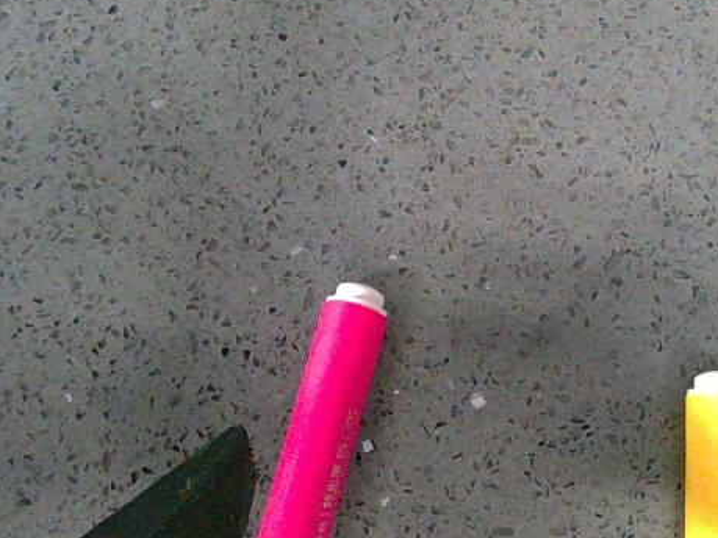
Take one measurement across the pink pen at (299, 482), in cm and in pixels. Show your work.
Actual span: about 1.4 cm
Edge pixels: (275, 476), (340, 494)
Span in pixels = sqrt((340 - 275)^2 + (494 - 476)^2) = 67 px
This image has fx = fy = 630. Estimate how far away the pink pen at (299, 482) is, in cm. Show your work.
Depth = focal length * actual span / span in pixels = 630 * 1.4 / 67 = 13.2 cm
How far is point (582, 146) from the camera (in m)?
0.166
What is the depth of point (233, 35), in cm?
17.2
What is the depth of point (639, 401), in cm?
14.8
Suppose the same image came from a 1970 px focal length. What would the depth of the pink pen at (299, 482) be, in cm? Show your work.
Depth = focal length * actual span / span in pixels = 1970 * 1.4 / 67 = 41.2 cm
